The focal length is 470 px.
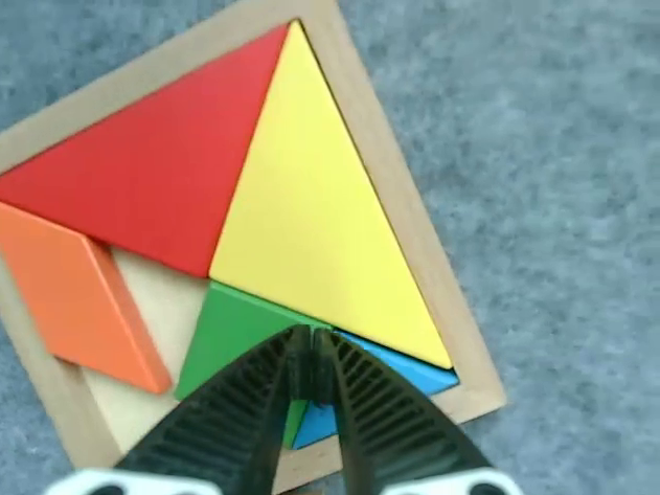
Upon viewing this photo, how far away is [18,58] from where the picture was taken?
0.14 m

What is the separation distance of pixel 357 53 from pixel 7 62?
0.330 feet

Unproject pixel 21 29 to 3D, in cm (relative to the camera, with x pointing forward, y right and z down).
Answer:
(13.6, -8.8, -6.2)

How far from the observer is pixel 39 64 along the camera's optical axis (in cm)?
13.6

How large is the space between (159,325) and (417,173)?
85mm

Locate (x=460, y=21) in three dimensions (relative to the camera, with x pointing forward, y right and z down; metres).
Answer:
(0.121, 0.034, -0.058)

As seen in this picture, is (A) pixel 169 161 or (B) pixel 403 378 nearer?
(B) pixel 403 378

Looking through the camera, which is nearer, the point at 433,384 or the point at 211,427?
the point at 211,427

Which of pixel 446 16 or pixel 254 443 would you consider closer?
pixel 254 443

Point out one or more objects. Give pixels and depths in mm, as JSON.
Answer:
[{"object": "red triangle", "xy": [154, 171], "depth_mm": 126}, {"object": "orange parallelogram", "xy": [81, 301], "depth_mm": 133}, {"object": "yellow triangle", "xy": [315, 229], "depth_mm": 122}]

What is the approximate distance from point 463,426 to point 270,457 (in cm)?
6.2

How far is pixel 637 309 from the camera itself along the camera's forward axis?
0.400 feet

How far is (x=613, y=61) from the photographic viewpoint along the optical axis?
0.12 meters

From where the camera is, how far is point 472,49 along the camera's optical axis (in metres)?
0.12

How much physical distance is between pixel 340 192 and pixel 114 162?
61 mm

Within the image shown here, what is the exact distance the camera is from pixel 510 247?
0.410ft

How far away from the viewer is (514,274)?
4.94 inches

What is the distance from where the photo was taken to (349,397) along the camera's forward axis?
0.325ft
